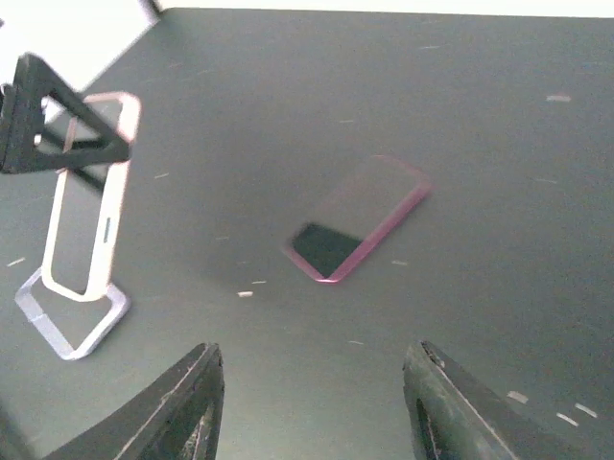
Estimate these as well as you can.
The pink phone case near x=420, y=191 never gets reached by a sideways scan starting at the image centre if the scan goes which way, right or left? left
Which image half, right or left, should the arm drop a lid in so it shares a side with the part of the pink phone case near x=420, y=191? right
